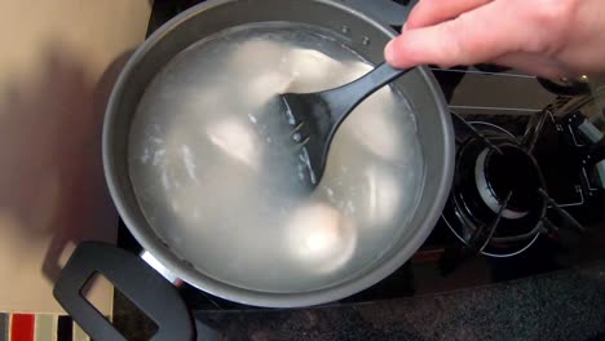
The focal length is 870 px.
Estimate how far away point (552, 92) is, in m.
0.827
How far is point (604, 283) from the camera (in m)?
0.827
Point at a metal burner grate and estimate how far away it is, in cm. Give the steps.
Location: (498, 191)
Endpoints: (489, 123), (509, 256)
Apparent span = √((509 - 489)² + (256 - 123)²) = 134 px
Real span ≈ 11.9 cm
Distance from the camera = focal length × real span / apparent span = 870 × 11.9 / 134 = 77.3 cm
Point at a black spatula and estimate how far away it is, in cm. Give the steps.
Location: (331, 113)
Endpoints: (296, 142), (384, 62)
Apparent span = √((384 - 296)² + (142 - 62)²) = 119 px
Real span ≈ 9.5 cm
Distance from the camera = focal length × real span / apparent span = 870 × 9.5 / 119 = 69.5 cm
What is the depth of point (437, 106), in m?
0.698
